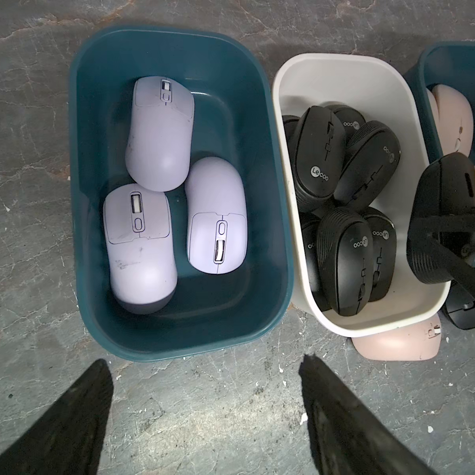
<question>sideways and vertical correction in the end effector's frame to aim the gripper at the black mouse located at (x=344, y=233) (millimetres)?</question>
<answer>Right 121 mm, then down 23 mm.</answer>
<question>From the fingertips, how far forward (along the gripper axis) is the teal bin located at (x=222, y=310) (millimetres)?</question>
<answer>~134 mm.</answer>
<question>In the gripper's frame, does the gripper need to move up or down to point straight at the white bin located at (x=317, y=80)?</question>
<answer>Up.</answer>
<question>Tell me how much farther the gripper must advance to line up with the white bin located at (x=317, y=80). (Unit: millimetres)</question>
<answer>~255 mm.</answer>
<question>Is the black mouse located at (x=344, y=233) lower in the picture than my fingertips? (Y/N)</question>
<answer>N.</answer>
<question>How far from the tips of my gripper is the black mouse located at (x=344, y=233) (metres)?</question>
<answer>~0.191 m.</answer>
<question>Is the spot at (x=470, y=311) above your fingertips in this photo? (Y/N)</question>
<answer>Y.</answer>
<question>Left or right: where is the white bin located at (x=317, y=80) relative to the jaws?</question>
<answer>Right.</answer>
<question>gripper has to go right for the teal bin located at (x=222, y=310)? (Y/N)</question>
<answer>Y.</answer>
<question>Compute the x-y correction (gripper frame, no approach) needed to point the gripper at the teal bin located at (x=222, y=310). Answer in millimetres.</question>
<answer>Right 15 mm, then down 97 mm.</answer>
